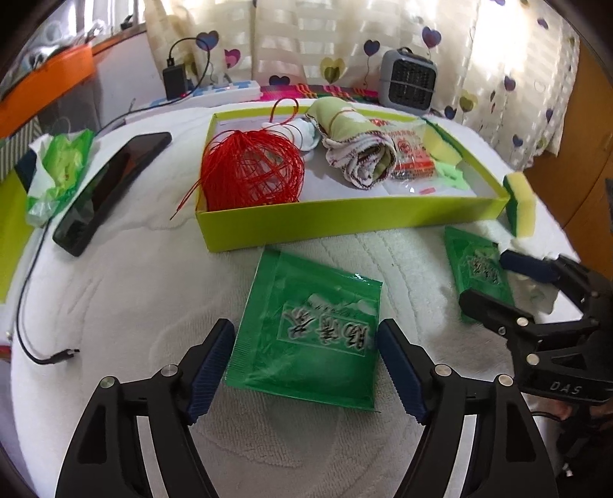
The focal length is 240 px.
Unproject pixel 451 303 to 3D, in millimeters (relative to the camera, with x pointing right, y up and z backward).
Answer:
(98, -28, -136)

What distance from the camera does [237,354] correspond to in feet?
0.341

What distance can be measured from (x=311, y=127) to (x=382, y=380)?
20.0cm

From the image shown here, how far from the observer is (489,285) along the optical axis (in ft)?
0.457

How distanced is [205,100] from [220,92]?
0.094 ft

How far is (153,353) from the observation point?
0.334 ft

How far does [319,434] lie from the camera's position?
0.293 feet

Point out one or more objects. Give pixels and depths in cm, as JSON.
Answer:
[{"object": "shallow lime-green cardboard tray", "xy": [345, 218], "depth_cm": 14.0}, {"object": "rolled patterned cloth", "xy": [356, 157], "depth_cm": 15.1}]

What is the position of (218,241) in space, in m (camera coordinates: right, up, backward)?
(-0.051, 0.011, -0.131)

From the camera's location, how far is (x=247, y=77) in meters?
0.381

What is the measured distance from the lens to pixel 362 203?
13.1cm

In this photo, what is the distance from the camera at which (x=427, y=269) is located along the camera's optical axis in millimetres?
149

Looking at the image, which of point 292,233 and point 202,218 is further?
point 292,233

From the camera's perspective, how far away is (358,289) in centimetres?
13.0

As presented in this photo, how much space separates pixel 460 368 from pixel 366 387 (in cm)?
6.5

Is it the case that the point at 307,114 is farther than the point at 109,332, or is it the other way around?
the point at 307,114

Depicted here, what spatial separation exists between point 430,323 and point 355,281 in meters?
0.055

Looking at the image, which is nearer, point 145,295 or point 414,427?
point 414,427
